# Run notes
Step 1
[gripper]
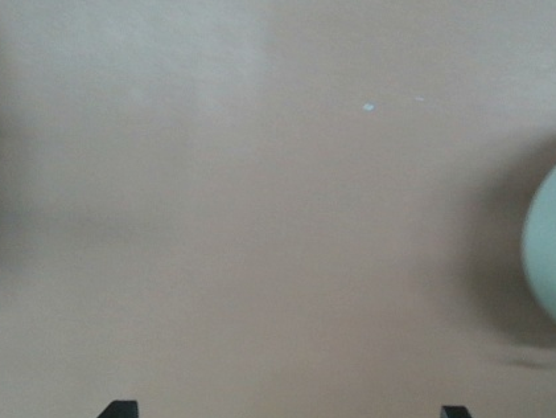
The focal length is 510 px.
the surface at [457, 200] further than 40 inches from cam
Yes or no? no
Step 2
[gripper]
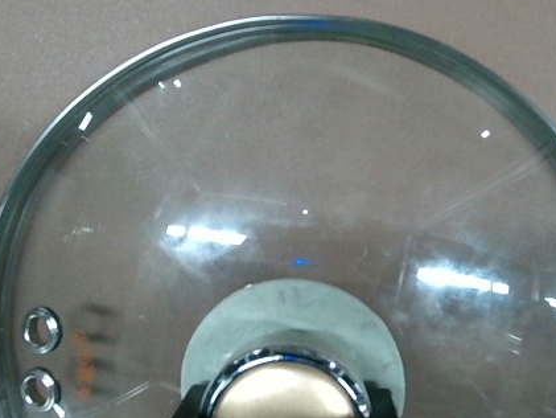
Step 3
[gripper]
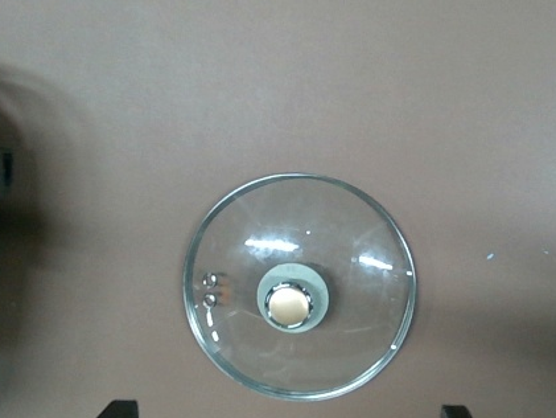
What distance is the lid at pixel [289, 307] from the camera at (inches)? ~18.8 inches
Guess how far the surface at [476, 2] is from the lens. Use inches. ~18.9 inches
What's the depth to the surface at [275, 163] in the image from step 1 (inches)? ~23.0 inches
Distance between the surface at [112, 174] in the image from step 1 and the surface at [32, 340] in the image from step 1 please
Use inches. ~10.1 inches
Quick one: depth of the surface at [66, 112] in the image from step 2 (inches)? ~7.6 inches
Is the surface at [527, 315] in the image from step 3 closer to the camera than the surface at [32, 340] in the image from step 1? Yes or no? yes
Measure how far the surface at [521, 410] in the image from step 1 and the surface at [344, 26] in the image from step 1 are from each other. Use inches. ~19.9 inches
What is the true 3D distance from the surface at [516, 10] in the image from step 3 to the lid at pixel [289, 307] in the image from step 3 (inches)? ~13.9 inches
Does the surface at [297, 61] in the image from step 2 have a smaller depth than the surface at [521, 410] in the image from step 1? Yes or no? yes
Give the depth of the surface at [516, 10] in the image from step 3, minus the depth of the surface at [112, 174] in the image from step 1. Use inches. -5.6 inches
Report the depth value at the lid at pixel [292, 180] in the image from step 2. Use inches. ~7.3 inches
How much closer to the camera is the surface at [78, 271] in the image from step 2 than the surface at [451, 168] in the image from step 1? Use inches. 14.2 inches
